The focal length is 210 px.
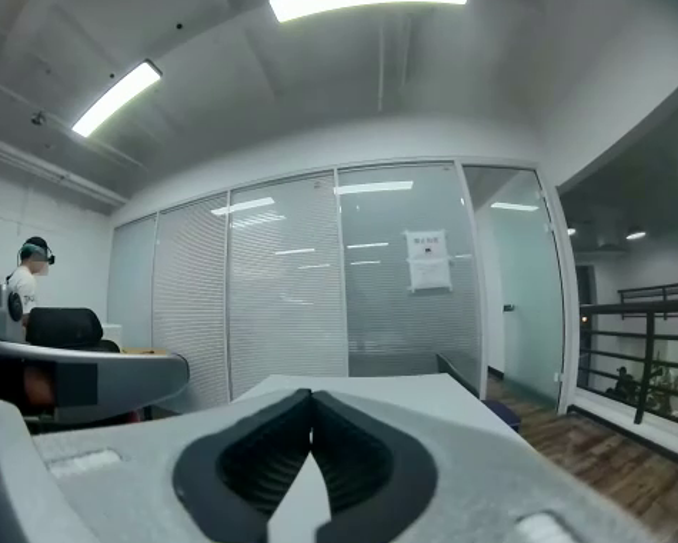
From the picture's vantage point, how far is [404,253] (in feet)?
5.58

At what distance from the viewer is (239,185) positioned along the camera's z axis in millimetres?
1950

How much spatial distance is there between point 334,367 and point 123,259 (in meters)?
3.03

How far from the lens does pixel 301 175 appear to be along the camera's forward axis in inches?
74.20

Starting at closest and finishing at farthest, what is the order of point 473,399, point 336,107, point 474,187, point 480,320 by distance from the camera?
point 473,399 → point 480,320 → point 474,187 → point 336,107

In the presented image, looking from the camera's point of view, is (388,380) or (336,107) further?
(336,107)

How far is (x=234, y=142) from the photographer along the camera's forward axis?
204.6cm

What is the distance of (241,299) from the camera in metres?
1.79

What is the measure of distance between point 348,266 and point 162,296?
204.4 centimetres

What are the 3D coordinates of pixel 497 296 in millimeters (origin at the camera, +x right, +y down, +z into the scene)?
(1397, 201, 1716)

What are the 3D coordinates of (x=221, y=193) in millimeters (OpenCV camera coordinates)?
(-1185, -825, 1970)

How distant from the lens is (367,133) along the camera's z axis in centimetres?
188.3

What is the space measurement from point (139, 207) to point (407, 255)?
10.832 ft

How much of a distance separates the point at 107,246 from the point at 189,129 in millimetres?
2082

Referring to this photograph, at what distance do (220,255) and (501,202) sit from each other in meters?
2.66

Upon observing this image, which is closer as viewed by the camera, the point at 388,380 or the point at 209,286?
the point at 388,380

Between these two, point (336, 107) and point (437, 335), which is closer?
point (437, 335)

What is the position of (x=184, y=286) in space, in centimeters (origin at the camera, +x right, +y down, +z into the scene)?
(-157.3, 14.1, 187.4)

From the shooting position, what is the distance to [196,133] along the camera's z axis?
215.1cm

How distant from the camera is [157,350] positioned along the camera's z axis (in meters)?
1.80

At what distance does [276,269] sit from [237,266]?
0.39m

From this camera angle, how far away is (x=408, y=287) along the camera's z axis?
1665 millimetres

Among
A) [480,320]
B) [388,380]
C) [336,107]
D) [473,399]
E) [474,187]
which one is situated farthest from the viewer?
[336,107]
